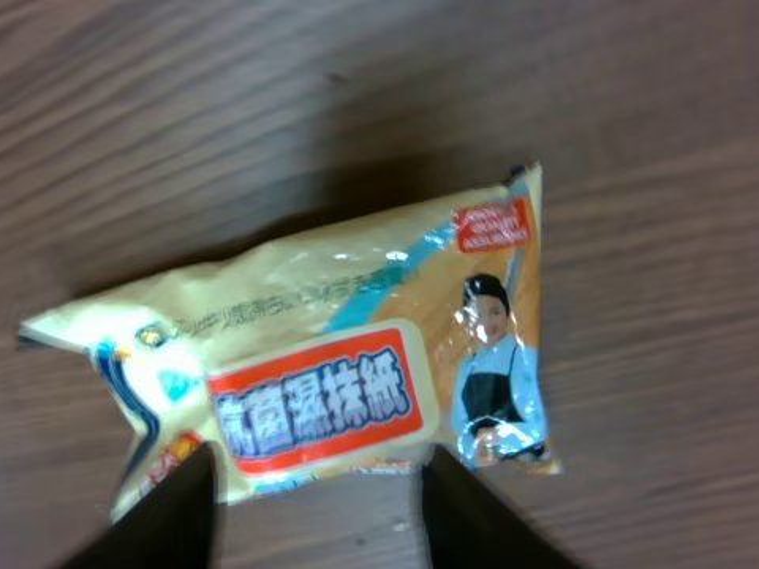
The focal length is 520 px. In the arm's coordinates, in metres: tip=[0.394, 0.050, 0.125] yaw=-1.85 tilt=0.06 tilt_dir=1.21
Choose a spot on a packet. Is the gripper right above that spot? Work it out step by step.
Packet: at (328, 353)
Going straight down, the gripper lands at: (333, 285)
Error right in the image ~ -0.001 m
Error up in the image ~ -0.021 m
Image right, in the arm's axes = (cos(yaw), sin(yaw)) = (cos(-1.85), sin(-1.85)) = (-0.276, -0.961)
Image up, in the arm's axes = (-sin(yaw), cos(yaw)) = (0.961, -0.276)
Move = error right * image right + error up * image up = -0.001 * (-0.276, -0.961) + (-0.021) * (0.961, -0.276) = (-0.020, 0.007) m
New position = tip + move = (0.394, 0.050) + (-0.020, 0.007) = (0.374, 0.057) m
Length of the move = sqrt((-0.020)**2 + 0.007**2) = 0.021 m
Lined up (within 0.02 m)? 0.021 >= 0.02, so no
